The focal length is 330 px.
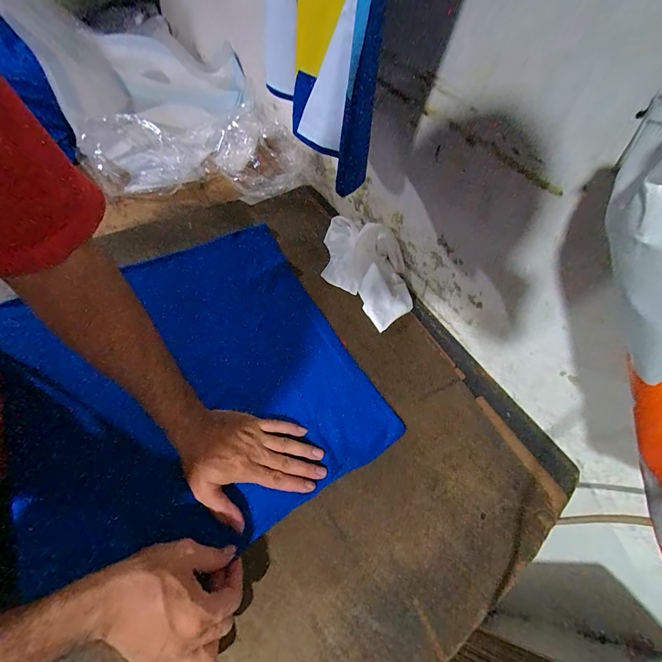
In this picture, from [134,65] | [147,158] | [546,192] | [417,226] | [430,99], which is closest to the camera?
[546,192]

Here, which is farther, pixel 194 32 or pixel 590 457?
pixel 194 32

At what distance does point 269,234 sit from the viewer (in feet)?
2.213

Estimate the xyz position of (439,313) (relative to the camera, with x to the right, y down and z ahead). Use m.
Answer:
(0.201, -0.032, 0.609)

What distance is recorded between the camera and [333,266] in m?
0.648

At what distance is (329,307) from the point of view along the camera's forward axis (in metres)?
0.588

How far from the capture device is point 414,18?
324 mm

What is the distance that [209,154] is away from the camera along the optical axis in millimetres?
746

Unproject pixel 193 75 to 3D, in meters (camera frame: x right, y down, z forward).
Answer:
(-0.407, -0.758, 0.975)

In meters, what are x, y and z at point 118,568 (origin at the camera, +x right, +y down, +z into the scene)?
(-0.183, 0.205, 0.284)

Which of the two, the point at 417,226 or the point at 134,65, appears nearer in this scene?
the point at 417,226

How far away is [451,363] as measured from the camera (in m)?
0.557

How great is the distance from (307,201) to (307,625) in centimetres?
73.3

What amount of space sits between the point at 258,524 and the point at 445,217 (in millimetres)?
502

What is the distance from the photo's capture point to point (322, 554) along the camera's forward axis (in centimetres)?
38.5

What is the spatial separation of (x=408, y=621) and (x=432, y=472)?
0.544 ft

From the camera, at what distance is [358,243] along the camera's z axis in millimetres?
664

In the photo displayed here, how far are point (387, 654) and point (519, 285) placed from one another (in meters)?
0.461

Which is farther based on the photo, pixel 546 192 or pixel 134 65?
pixel 134 65

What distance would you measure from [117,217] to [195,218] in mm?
150

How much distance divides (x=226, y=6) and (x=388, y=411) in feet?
3.268

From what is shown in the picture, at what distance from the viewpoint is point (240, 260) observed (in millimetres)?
630

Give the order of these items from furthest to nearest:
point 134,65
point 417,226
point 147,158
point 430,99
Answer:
point 134,65 → point 147,158 → point 417,226 → point 430,99
